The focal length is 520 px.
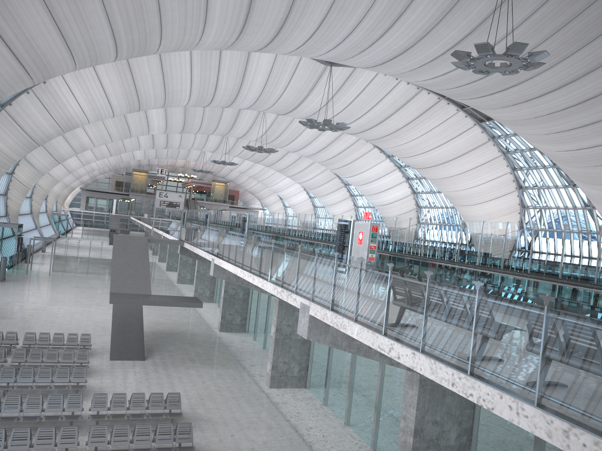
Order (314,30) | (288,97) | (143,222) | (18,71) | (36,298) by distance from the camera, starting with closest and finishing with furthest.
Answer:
(18,71) → (314,30) → (36,298) → (288,97) → (143,222)

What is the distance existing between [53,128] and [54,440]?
107 ft

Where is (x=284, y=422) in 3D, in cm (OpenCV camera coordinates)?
(-53, 647, 1709)

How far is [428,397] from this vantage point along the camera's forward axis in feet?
37.6

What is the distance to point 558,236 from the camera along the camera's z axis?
41.2ft

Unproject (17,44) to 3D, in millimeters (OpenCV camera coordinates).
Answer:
(-11641, -7443, 21395)

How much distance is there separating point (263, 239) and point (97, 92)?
2993cm

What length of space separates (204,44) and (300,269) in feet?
67.9

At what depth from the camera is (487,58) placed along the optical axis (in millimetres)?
21546

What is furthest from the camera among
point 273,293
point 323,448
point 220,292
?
point 220,292

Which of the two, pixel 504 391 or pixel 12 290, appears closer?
pixel 504 391

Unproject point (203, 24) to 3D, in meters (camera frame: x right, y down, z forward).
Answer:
(-4.71, -9.68, 25.07)

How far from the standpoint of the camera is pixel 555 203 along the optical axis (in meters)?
47.9

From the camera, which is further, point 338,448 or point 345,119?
point 345,119

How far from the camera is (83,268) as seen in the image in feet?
149

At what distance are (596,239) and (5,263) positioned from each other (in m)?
39.7

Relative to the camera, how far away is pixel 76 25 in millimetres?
21960

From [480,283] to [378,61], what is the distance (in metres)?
28.0

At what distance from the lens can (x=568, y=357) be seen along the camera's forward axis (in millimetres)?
4624

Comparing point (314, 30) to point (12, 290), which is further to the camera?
point (12, 290)

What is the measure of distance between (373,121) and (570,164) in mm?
16882

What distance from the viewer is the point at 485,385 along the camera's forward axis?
5582 mm

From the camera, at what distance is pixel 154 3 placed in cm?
2247
